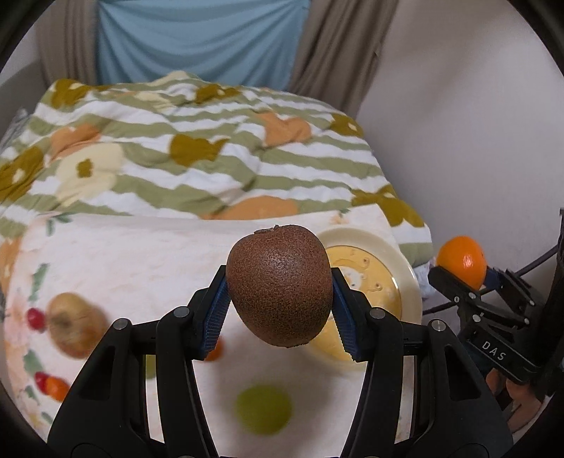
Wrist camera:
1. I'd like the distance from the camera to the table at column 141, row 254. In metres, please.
Roughly 0.23 m from the viewpoint.
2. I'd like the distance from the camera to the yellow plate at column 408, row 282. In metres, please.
Roughly 0.26 m from the viewpoint.
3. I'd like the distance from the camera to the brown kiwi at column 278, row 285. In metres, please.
Roughly 0.09 m from the viewpoint.
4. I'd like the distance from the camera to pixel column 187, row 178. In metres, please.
Roughly 0.49 m from the viewpoint.
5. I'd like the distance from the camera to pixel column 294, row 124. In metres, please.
Roughly 0.80 m from the viewpoint.
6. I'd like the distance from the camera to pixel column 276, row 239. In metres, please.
Roughly 0.10 m from the viewpoint.
